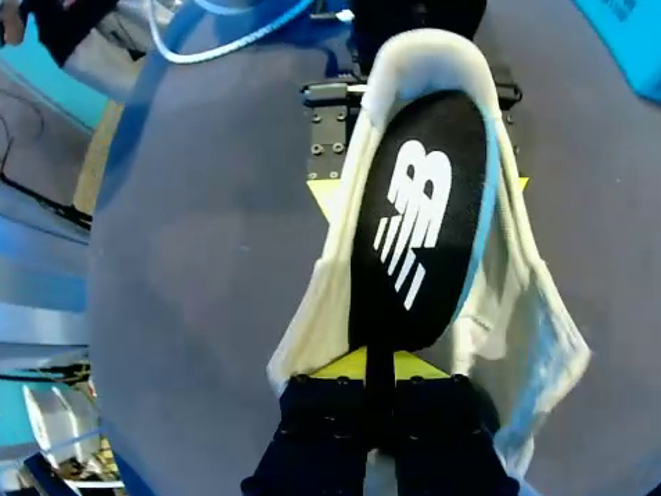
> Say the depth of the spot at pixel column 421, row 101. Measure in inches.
3.5
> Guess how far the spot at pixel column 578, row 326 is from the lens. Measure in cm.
14.5
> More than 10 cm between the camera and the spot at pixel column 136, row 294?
Yes
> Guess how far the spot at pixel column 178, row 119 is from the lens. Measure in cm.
25.7
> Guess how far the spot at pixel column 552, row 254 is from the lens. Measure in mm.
159
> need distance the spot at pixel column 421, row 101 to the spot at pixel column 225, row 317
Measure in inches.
7.4
